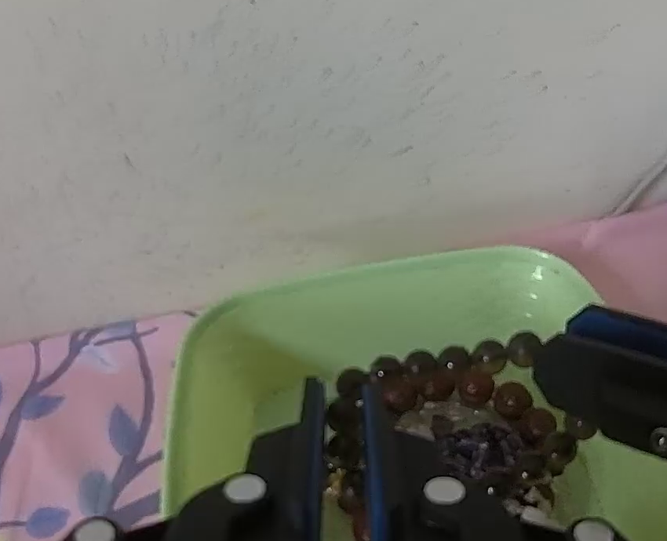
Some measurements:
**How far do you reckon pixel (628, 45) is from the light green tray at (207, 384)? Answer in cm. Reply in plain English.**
approx 26.1 cm

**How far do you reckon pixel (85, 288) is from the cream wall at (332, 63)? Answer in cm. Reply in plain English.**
approx 17.0 cm

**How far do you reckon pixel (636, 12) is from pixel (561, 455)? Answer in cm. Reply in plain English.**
approx 21.6 cm

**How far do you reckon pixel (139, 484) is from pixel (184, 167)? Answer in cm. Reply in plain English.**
approx 14.5 cm

